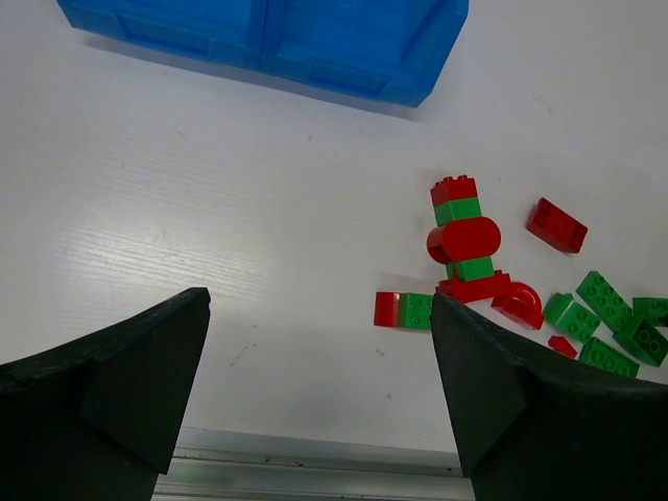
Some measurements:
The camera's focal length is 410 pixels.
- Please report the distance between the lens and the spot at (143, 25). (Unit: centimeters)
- approximately 31.6 cm
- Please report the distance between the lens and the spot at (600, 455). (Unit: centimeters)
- approximately 5.8 cm
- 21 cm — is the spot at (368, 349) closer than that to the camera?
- no
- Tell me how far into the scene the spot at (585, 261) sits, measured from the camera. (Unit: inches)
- approximately 17.6 in
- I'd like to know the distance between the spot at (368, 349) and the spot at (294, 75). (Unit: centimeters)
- approximately 25.6 cm
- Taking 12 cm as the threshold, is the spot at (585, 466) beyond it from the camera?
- no
